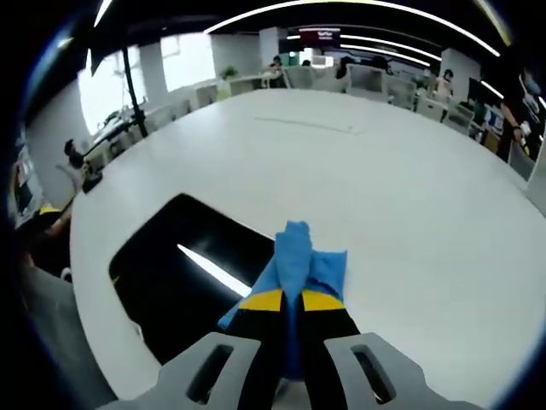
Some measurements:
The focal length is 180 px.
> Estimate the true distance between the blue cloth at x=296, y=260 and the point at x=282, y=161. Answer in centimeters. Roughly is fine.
19 cm
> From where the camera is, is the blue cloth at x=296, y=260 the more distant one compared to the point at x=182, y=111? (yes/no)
no
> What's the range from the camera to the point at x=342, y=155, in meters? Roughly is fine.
0.28 m
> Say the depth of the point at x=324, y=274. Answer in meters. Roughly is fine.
0.12 m
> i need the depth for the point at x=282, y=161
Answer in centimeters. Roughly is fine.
28 cm
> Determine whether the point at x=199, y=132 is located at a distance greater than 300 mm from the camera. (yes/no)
yes
